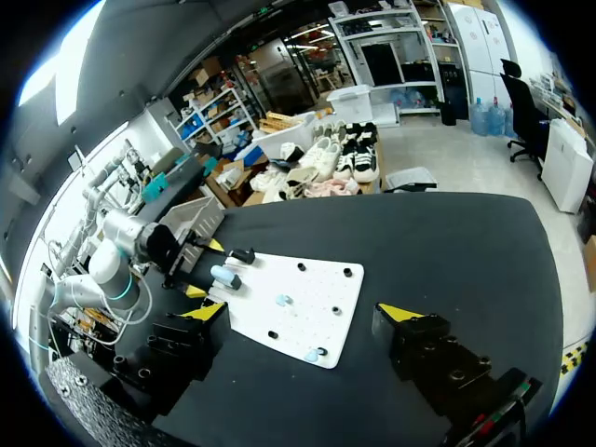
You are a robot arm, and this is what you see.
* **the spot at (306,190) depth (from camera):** 30.0 in
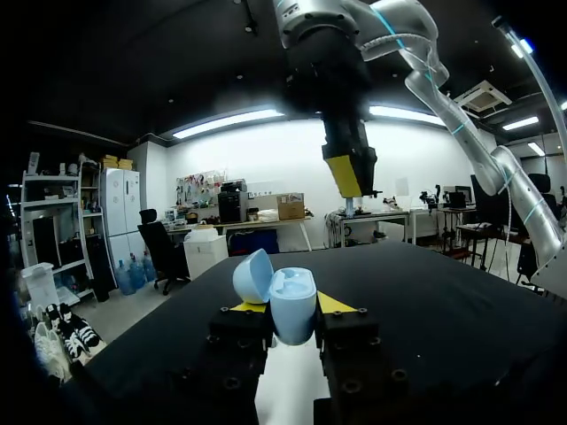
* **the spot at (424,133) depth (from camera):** 111.3 in
